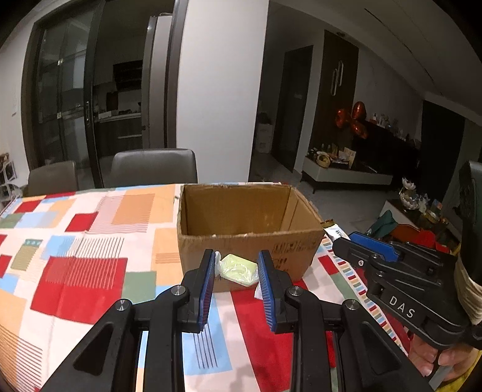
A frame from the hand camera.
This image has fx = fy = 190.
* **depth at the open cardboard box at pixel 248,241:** 10 inches
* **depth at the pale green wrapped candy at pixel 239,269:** 5 inches
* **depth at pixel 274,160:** 135 inches
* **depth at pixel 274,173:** 112 inches
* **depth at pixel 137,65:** 94 inches
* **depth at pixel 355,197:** 98 inches
